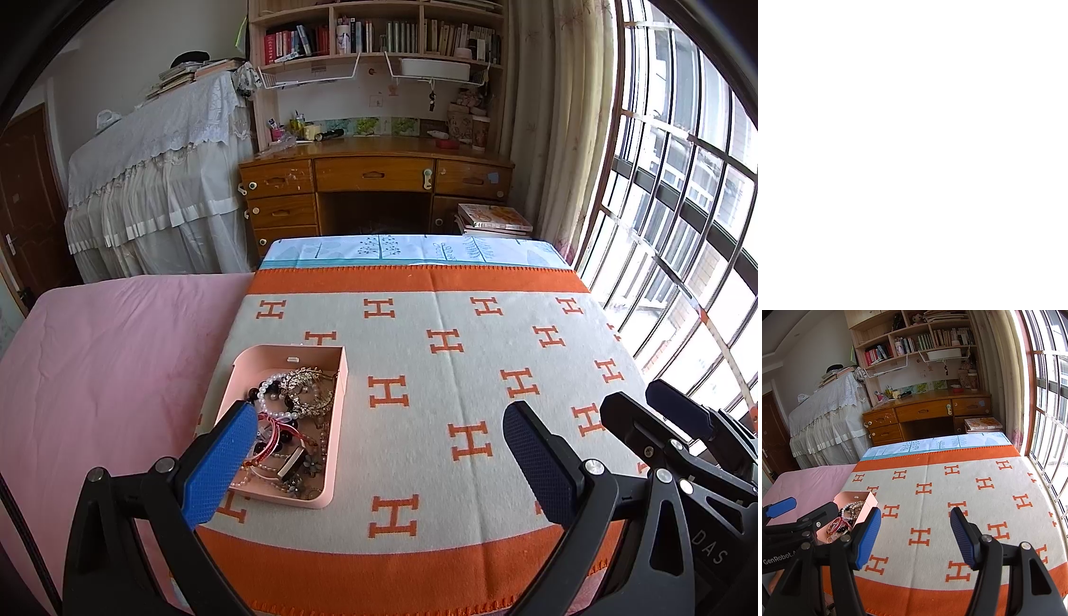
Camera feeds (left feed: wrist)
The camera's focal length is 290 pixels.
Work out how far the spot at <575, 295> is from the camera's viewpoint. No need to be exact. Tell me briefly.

Looks like 47 centimetres.

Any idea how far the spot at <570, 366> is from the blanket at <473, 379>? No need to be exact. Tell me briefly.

Looks like 16 centimetres.

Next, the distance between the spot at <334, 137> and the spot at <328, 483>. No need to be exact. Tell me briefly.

roughly 158 centimetres

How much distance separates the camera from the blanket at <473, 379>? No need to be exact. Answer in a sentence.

I'd say 35 centimetres.

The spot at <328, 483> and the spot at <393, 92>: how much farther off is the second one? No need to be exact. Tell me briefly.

Around 98 centimetres, I think.

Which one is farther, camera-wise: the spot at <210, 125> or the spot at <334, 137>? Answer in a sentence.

The spot at <334, 137> is more distant.

